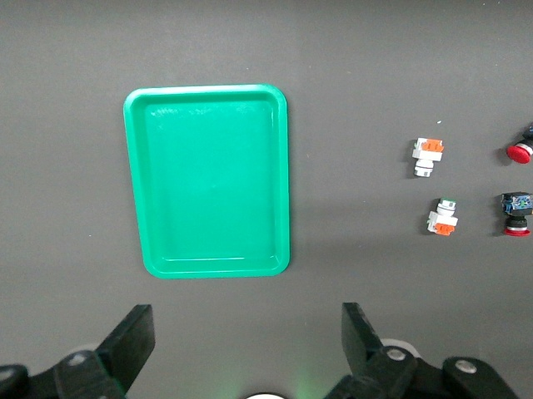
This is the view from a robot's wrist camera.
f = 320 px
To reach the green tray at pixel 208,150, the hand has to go left.
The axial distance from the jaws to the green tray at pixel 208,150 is 40.8 centimeters.
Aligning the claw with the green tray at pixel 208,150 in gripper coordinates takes 9.5 centimeters left and 11.9 centimeters up.
